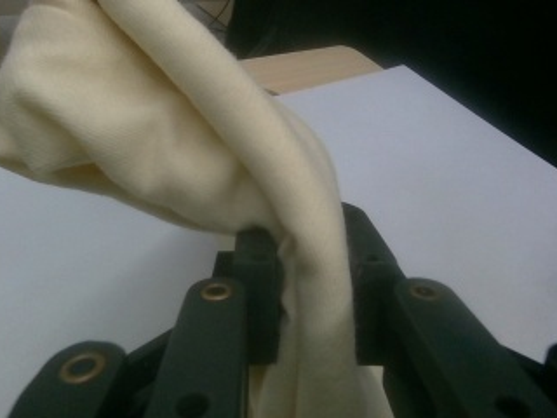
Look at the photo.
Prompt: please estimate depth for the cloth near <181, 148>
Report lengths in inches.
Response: 3.5 inches

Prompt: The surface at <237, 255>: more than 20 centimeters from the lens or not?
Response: no

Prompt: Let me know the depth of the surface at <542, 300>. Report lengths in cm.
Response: 30.9 centimeters

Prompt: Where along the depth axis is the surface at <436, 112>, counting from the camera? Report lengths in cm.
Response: 48.3 centimeters

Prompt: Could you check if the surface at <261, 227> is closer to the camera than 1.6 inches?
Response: no

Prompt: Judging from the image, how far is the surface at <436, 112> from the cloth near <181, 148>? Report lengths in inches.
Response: 18.3 inches

